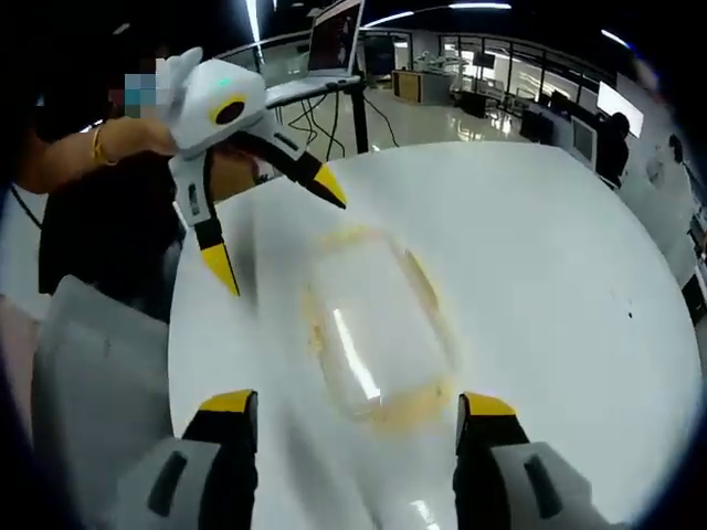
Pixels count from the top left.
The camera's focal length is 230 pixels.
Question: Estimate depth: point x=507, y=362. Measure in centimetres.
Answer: 16.4 cm.

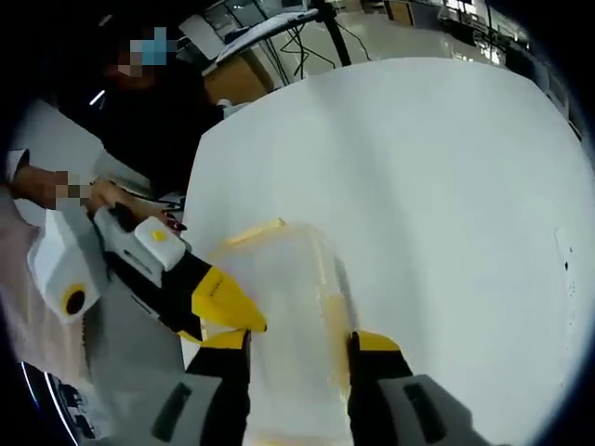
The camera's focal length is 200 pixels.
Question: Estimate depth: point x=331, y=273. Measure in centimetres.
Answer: 18.9 cm.

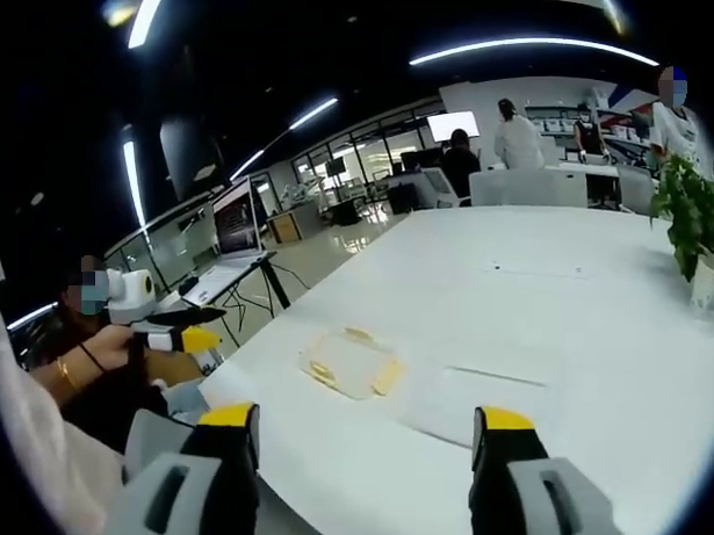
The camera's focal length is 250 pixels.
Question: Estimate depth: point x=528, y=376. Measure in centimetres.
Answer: 24.1 cm.

